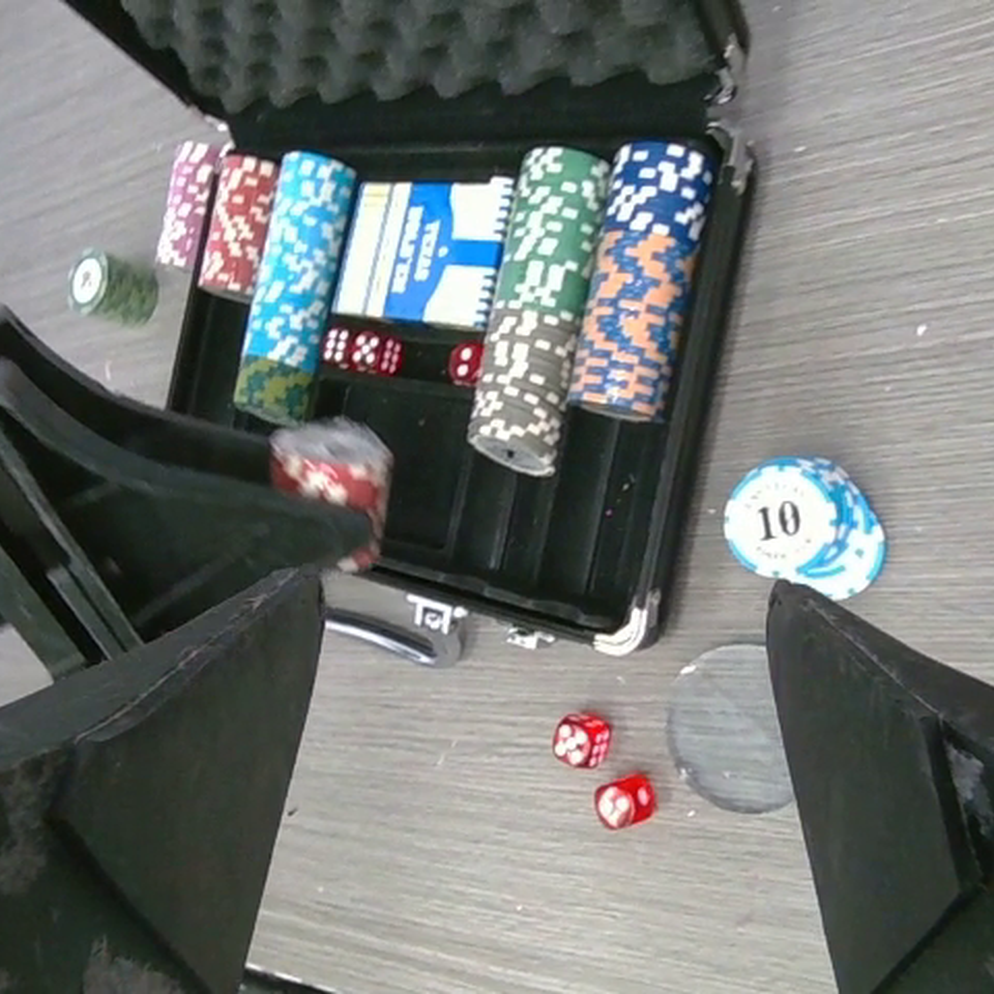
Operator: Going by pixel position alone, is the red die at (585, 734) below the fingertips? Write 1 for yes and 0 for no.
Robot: 1
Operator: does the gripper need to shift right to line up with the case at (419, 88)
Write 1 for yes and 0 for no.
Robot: 0
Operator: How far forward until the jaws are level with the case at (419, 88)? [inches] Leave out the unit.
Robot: 12.5
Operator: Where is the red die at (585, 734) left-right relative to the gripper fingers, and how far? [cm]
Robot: 1.5 to the right
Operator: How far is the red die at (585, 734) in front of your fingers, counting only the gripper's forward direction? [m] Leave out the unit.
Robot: 0.075
